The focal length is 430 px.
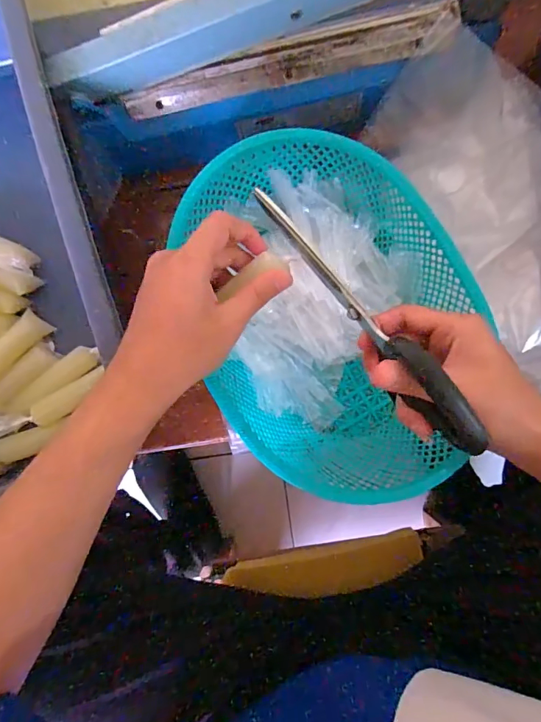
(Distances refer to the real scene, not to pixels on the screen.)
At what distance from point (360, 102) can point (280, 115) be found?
78 mm

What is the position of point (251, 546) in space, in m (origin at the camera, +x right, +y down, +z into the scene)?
(-0.032, 0.314, 0.727)

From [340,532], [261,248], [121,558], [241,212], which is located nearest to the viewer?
[261,248]

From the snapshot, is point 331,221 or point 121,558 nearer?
point 331,221

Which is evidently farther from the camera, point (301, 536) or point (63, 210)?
point (301, 536)

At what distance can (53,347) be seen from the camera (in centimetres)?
46.0

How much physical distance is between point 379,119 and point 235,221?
0.812 feet

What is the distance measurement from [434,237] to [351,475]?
21.3 centimetres

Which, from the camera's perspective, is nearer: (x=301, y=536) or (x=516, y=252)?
(x=516, y=252)

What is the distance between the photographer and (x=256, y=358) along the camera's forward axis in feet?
1.338

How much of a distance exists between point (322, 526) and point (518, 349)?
0.473m

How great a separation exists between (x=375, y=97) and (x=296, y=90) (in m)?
0.077

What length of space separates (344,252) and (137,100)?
232 millimetres

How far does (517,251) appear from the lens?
1.273ft

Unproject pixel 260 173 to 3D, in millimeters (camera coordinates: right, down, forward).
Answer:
(-9, -165, 380)

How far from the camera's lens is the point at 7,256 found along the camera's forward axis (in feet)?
1.448

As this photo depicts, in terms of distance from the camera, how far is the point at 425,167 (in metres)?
0.416

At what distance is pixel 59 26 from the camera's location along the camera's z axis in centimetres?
43.7

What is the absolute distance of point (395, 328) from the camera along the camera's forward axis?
0.955 feet

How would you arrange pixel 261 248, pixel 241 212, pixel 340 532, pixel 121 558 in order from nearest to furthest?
pixel 261 248 < pixel 241 212 < pixel 121 558 < pixel 340 532

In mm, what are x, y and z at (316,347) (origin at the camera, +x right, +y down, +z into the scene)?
(46, -13, 427)

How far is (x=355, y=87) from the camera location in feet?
1.349

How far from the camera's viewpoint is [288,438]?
1.309ft
